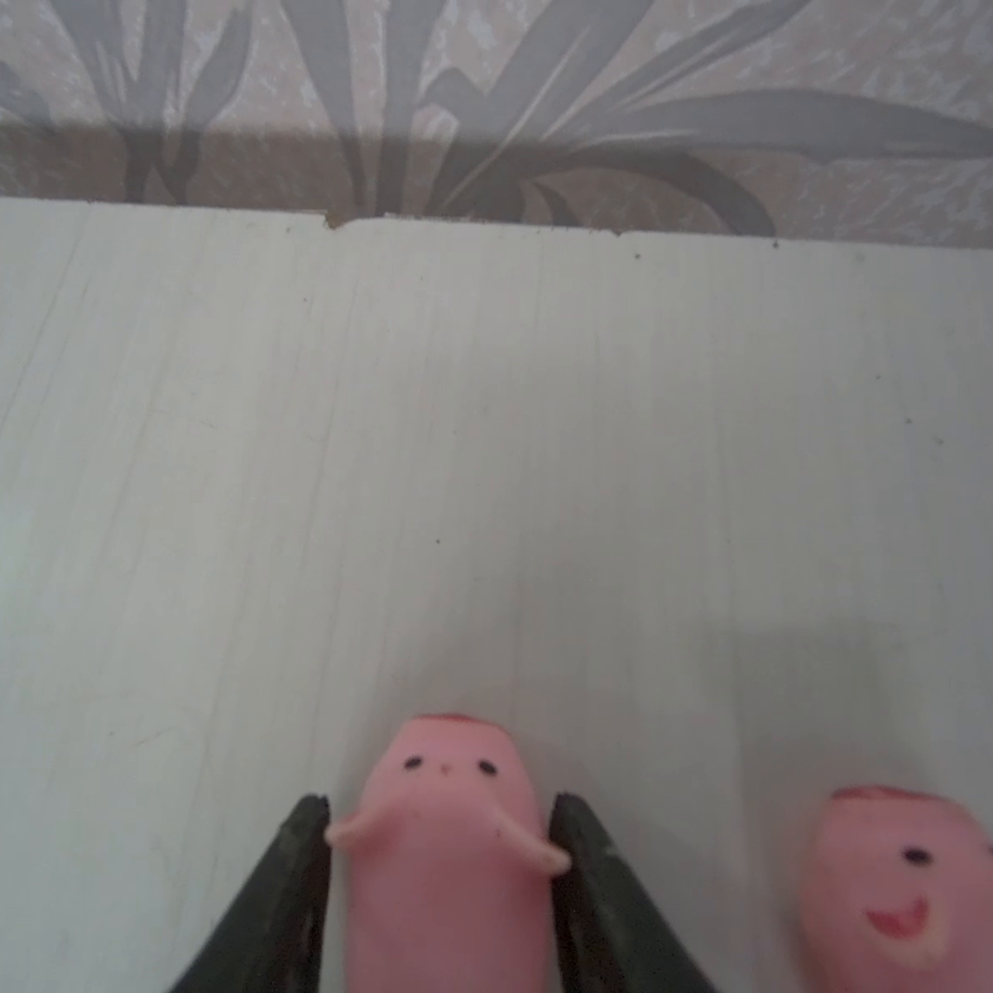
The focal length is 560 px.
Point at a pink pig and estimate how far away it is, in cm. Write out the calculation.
Location: (456, 863)
Opposite edges: (349, 853), (567, 853)
Span in the image = 567 - 349 = 218 px
Actual span ≈ 3.1 cm
Depth = focal length · actual span / span in the image = 560 · 3.1 / 218 = 8.0 cm
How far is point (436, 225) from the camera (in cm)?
15.1
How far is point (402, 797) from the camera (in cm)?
8.1
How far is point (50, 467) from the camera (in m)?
0.131
